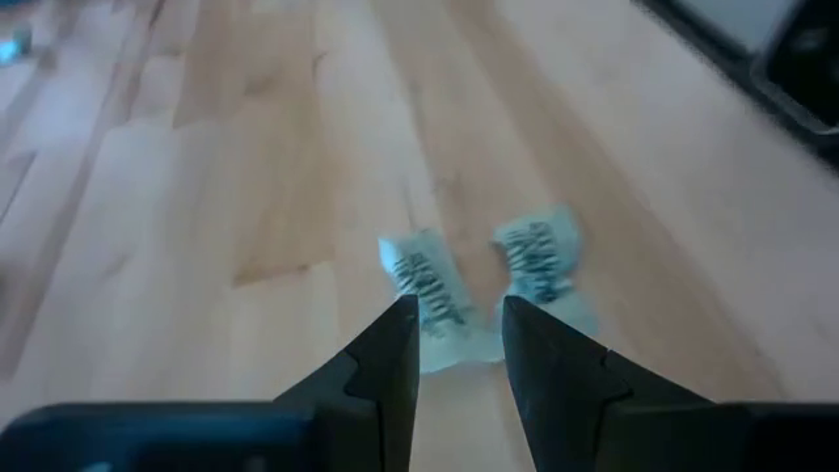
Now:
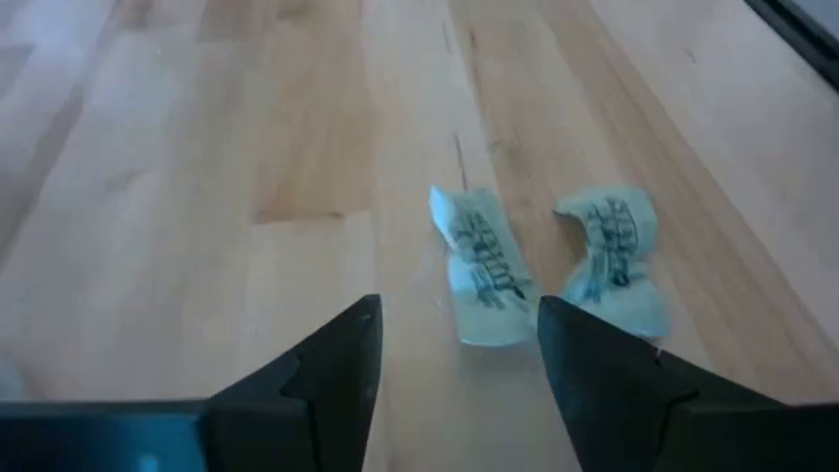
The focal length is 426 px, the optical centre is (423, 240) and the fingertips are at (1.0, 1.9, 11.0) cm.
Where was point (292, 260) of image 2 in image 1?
[268, 316]
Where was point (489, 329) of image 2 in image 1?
[430, 356]
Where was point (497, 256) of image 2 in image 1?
[437, 289]
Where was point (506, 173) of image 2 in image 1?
[449, 211]
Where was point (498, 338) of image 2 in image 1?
[437, 364]
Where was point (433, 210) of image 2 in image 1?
[382, 254]
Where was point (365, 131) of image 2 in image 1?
[324, 188]
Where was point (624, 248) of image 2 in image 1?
[547, 267]
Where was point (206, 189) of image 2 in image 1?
[191, 261]
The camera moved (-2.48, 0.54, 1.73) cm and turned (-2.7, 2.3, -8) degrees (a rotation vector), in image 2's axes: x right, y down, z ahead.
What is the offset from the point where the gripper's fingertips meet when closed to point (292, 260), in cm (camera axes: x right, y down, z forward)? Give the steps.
Match in image 1: (268, 316)
Lens distortion: small
Corrected for the turn = (268, 316) rotated by (2.7, -2.3, 8) degrees = (242, 273)
Shift in x = 242 − 292 = -50 px
Pixels from centre = 242 − 423 = -181 px
Depth = (focal length × move right − pixels from centre × move ahead) ÷ shift = (426 × (-2.48) − (-181) × 1.73) ÷ (-50) = (-1056.48 − (-313.13)) ÷ (-50) = -743.35 ÷ (-50) = 14.9 cm
Right of the camera = (x − centre x) × depth ÷ focal length = (292 − 423) × 14.9 ÷ 426 = -4.6 cm
Down from the camera = (y − centre y) × depth ÷ focal length = (260 − 240) × 14.9 ÷ 426 = 0.7 cm
Offset = (right, down, depth) − fingertips = (-4.6, 0.7, 14.9) − (1.0, 1.9, 11.0) = (-5.6, -1.2, 3.9) cm
If I closed now, would that point be between the fingertips? no
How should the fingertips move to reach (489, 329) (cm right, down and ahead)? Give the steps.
Match in image 1: (430, 356)
Lens distortion: small
Corrected for the turn = (430, 356) rotated by (2.7, -2.3, 8) degrees = (398, 334)
Shift in x = 398 − 489 = -91 px
Pixels from centre = 398 − 423 = -25 px
Depth = (focal length × move right − pixels from centre × move ahead) ÷ shift = (426 × (-2.48) − (-25) × 1.73) ÷ (-91) = (-1056.48 − (-43.25)) ÷ (-91) = -1013.23 ÷ (-91) = 11.1 cm
Right of the camera = (x − centre x) × depth ÷ focal length = (489 − 423) × 11.1 ÷ 426 = 1.7 cm
Down from the camera = (y − centre y) × depth ÷ focal length = (329 − 240) × 11.1 ÷ 426 = 2.3 cm
Offset = (right, down, depth) − fingertips = (1.7, 2.3, 11.1) − (1.0, 1.9, 11.0) = (0.7, 0.4, 0.1) cm
If I closed now, would that point be between the fingertips? yes
